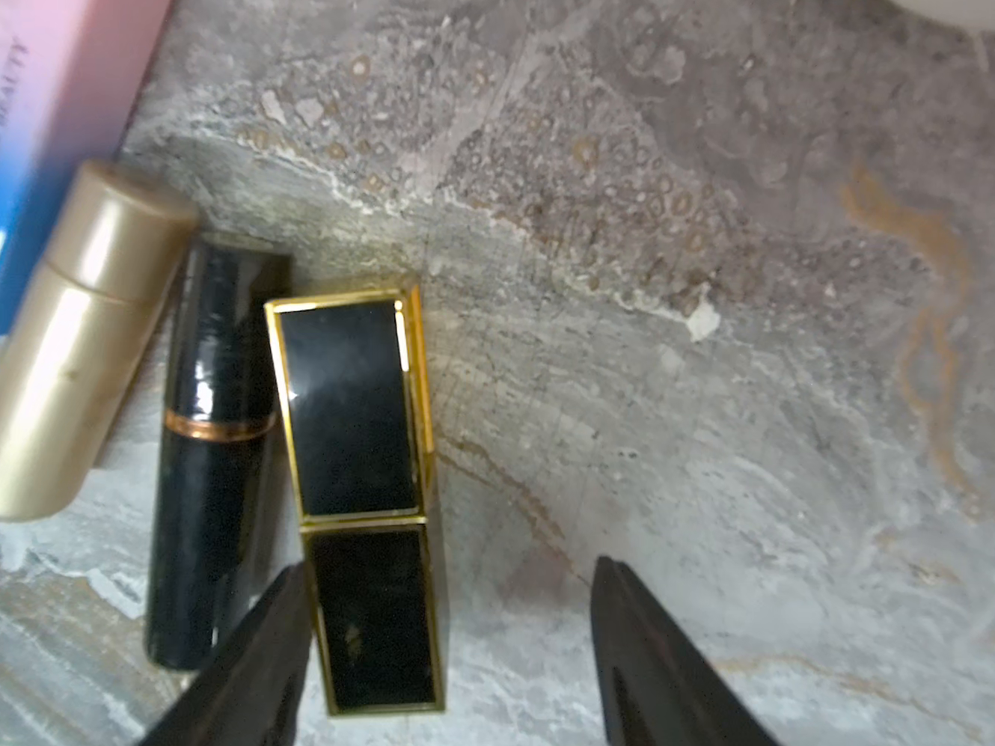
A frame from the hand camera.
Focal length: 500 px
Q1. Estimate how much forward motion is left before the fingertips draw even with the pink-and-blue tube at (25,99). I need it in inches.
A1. Approximately 1 in.

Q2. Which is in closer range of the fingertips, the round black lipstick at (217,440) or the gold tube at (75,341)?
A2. The round black lipstick.

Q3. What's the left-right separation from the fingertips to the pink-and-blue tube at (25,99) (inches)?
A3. Left: 3 in.

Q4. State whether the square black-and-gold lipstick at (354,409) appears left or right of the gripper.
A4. Left.

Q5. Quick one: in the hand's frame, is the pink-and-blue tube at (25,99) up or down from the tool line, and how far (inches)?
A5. Up: 3 in.

